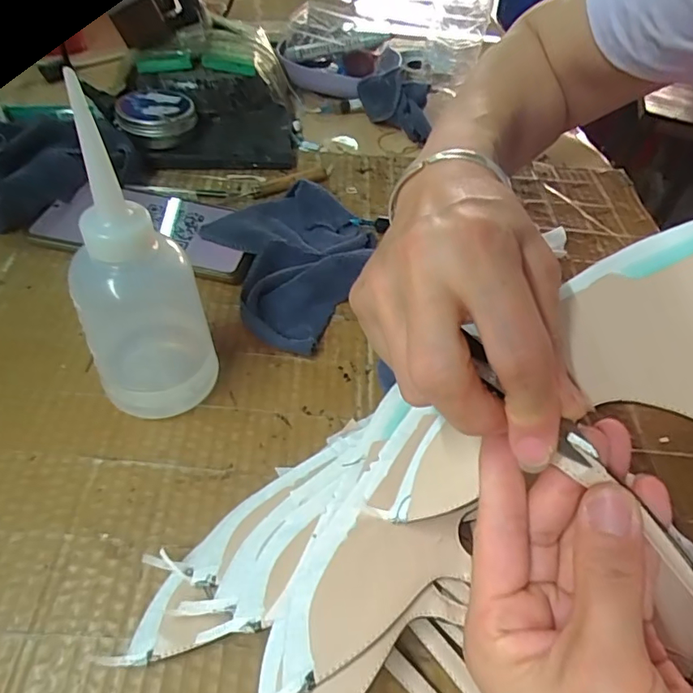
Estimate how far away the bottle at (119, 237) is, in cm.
24.6
